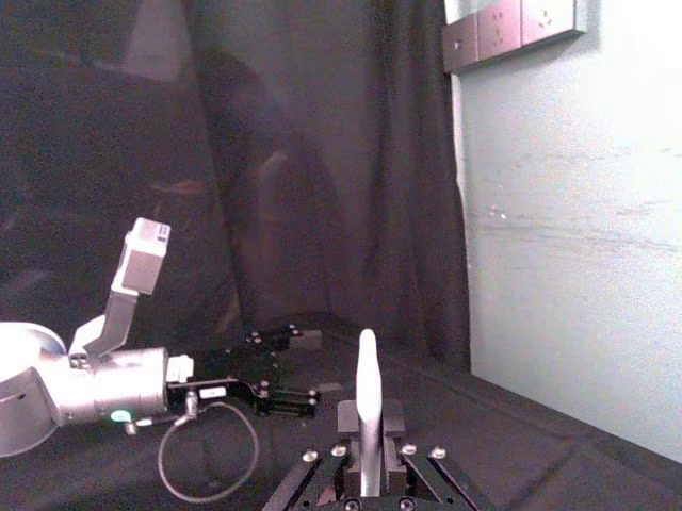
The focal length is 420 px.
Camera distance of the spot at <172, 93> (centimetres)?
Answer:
Around 73.2 cm.
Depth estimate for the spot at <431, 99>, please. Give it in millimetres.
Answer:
866 mm, roughly.
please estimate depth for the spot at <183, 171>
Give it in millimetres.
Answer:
767 mm from the camera.
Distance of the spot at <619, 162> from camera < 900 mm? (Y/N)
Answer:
Y
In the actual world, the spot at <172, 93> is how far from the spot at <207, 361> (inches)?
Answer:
It comes to 21.4 in.
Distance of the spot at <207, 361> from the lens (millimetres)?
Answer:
Looks like 390 mm.
